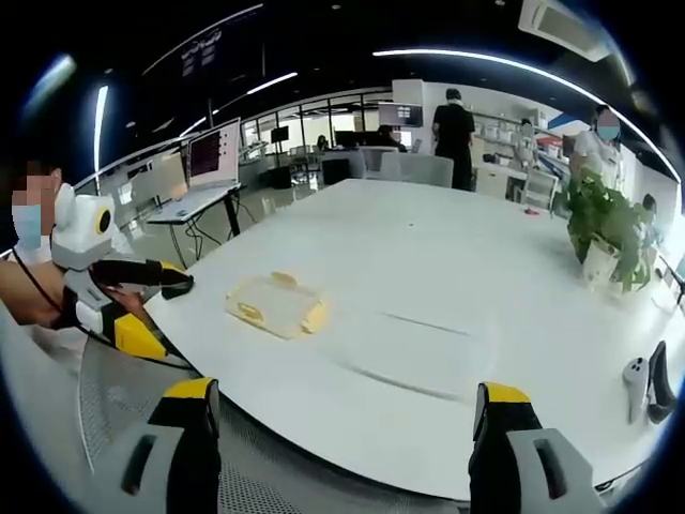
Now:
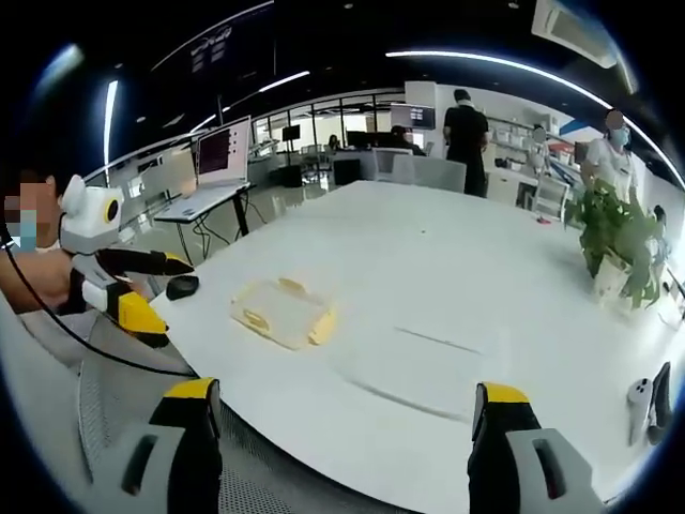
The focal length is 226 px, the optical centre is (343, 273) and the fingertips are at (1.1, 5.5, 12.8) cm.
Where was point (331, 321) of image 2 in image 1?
[323, 311]
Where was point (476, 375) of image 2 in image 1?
[468, 357]
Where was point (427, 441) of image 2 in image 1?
[426, 422]
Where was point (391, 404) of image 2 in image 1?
[387, 387]
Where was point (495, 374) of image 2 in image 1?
[487, 356]
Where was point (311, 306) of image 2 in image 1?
[304, 298]
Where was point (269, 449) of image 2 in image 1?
[268, 437]
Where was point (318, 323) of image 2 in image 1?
[310, 313]
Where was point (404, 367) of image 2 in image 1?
[397, 351]
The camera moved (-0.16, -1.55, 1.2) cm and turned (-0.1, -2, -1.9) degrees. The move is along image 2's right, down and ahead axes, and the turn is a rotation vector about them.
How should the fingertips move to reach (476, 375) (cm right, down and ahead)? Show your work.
In image 1: (468, 357)
Lens distortion: too large to triangulate
Estimated depth ~ 23.9 cm
Right of the camera ~ 17.6 cm
Down from the camera ~ 13.4 cm
Offset = (right, down, depth) - fingertips = (17.6, 13.4, 23.9) - (1.1, 5.5, 12.8) = (16.5, 7.9, 11.1) cm
Would closing now pinch that exact spot? no
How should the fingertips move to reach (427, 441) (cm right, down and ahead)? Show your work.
In image 1: (426, 422)
Lens distortion: too large to triangulate
Estimated depth ~ 18.1 cm
Right of the camera ~ 9.0 cm
Down from the camera ~ 18.0 cm
Offset = (right, down, depth) - fingertips = (9.0, 18.0, 18.1) - (1.1, 5.5, 12.8) = (7.9, 12.5, 5.3) cm
Would closing now pinch that exact spot? no
